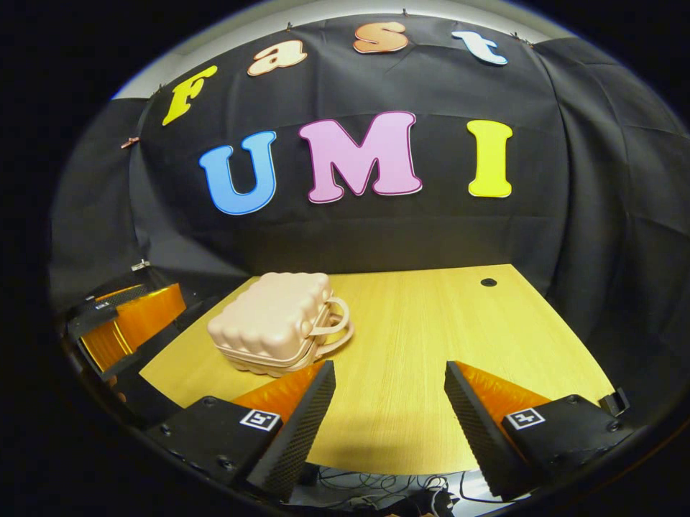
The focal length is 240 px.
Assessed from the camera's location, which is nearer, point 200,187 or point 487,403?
point 487,403

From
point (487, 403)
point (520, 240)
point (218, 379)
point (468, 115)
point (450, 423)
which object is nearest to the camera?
point (487, 403)

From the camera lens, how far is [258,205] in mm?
755

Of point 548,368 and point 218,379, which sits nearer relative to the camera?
point 548,368

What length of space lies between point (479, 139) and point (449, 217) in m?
0.318

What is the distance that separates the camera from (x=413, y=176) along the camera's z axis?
2.111ft

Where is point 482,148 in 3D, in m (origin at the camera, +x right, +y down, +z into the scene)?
(0.412, -0.404, 0.552)

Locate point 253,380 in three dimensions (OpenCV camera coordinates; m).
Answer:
(-0.217, 0.300, 0.417)

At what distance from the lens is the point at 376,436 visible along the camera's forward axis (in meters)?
0.255

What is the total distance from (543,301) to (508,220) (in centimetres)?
34.9

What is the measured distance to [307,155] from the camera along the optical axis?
0.661 meters

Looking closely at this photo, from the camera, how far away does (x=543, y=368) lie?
27.6 cm

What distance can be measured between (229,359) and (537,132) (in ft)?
3.832

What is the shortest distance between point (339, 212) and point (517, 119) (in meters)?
0.724

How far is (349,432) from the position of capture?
10.71 inches

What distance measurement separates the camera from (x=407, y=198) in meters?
0.685

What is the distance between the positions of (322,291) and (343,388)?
0.254 metres

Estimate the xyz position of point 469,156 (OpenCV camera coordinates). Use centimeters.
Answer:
(37.2, -37.1, 57.7)

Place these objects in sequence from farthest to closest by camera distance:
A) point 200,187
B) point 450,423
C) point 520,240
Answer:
point 200,187 → point 520,240 → point 450,423

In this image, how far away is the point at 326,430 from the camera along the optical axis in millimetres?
281

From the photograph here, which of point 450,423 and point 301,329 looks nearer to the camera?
point 450,423

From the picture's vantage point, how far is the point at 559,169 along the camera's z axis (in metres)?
0.496

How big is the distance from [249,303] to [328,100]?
693 millimetres
